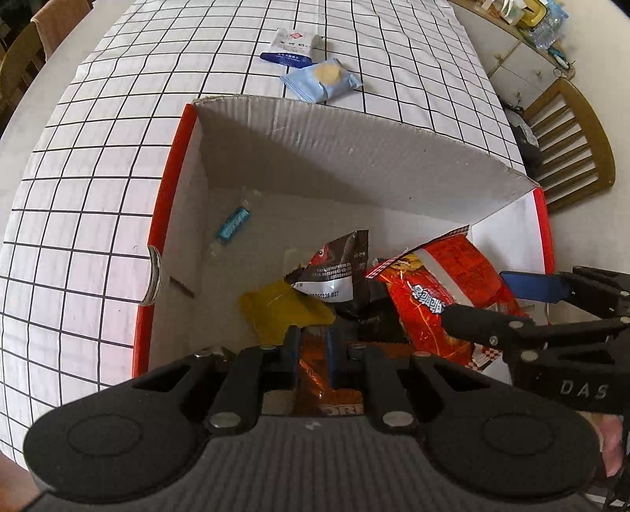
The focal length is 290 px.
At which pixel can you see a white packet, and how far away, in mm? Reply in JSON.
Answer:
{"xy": [293, 45], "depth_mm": 296}

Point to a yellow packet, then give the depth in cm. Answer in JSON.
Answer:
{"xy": [284, 315], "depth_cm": 20.2}

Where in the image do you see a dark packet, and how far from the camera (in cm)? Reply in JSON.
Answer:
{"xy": [338, 271], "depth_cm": 19.4}

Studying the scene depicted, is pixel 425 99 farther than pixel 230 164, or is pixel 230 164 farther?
pixel 425 99

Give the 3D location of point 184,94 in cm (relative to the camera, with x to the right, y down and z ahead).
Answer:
(-14.3, -18.9, 26.9)

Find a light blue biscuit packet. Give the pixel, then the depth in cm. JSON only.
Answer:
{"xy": [321, 80], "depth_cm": 28.9}

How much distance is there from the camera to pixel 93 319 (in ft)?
0.661

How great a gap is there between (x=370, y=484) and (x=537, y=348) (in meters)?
0.094

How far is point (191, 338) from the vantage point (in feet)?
0.704

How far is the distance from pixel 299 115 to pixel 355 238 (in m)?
0.089

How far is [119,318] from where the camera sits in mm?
207

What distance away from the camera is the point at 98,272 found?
8.32 inches

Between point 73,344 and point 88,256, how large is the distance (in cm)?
8.2

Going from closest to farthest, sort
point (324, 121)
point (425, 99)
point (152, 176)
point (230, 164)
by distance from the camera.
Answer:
point (324, 121) < point (230, 164) < point (152, 176) < point (425, 99)

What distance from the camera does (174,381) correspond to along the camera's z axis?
0.260 ft

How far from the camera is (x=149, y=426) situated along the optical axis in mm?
52

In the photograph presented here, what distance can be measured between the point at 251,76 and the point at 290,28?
135 mm

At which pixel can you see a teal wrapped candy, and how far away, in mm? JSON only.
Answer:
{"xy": [232, 223], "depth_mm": 234}

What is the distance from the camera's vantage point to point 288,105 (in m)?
0.160

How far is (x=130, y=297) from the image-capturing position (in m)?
0.214

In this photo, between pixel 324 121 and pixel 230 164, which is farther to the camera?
pixel 230 164

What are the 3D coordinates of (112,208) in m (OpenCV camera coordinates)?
(-0.187, -0.051, 0.226)

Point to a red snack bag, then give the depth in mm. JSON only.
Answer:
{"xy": [437, 287], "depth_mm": 172}
